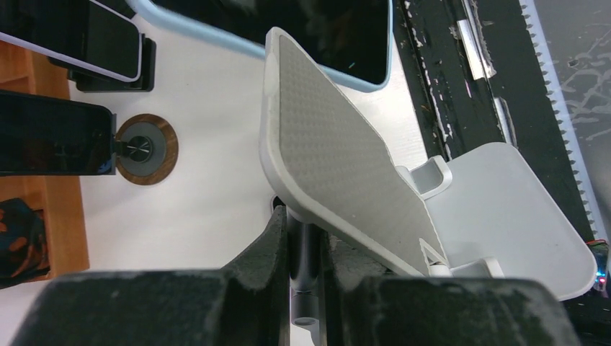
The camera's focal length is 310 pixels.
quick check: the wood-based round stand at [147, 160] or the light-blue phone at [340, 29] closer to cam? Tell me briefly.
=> Going with the light-blue phone.
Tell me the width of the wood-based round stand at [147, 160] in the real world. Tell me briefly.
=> Somewhere near 7.0 centimeters.
